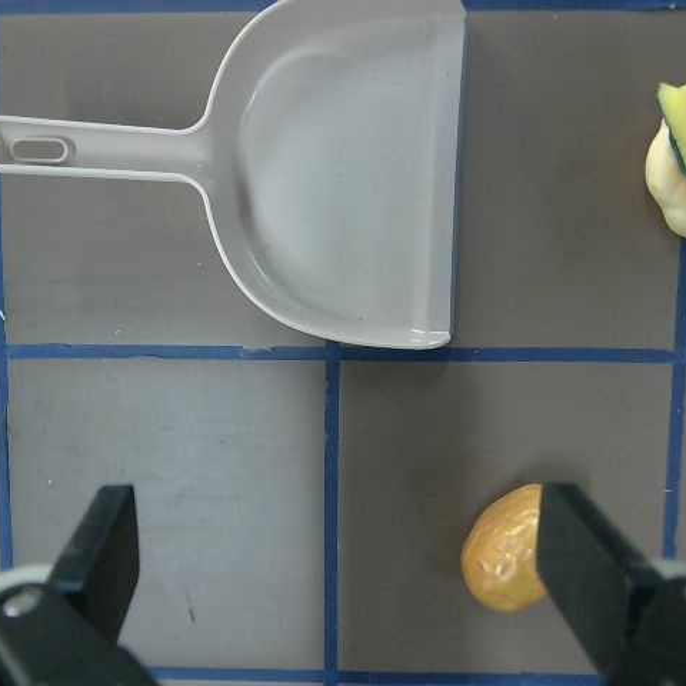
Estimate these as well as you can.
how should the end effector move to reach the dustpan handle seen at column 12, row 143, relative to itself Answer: left 17.6 centimeters, up 10.3 centimeters, forward 24.7 centimeters
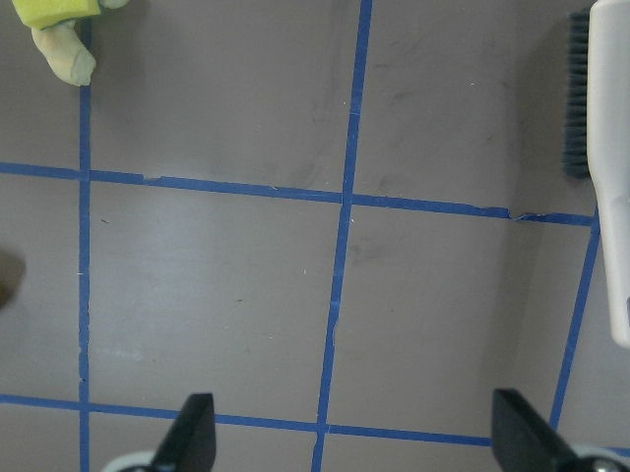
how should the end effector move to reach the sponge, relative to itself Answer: left 22.9 centimeters, up 20.9 centimeters, forward 20.9 centimeters
